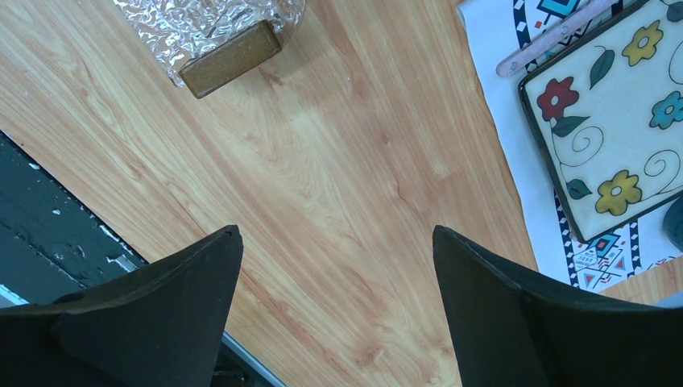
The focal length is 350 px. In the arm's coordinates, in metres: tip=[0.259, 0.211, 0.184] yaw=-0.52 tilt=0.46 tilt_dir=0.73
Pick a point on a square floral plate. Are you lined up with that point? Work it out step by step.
Square floral plate: pixel (603, 94)
Spot straight below the gripper: (303, 130)
Error right in the image ≈ 0.270 m
Error up in the image ≈ 0.024 m
Image right, in the arm's axes = (cos(yaw), sin(yaw)) = (cos(-0.52), sin(-0.52)) = (0.868, -0.497)
Image up, in the arm's axes = (-sin(yaw), cos(yaw)) = (0.497, 0.868)
Move = error right × image right + error up × image up = 0.270 × (0.868, -0.497) + 0.024 × (0.497, 0.868) = (0.246, -0.113) m
Goal = tip + move = (0.259, 0.211) + (0.246, -0.113) = (0.505, 0.098) m
Length of the move = √(0.246² + (-0.113)²) = 0.271 m
Lined up (within 0.02 m)? 0.271 ≥ 0.02, so no
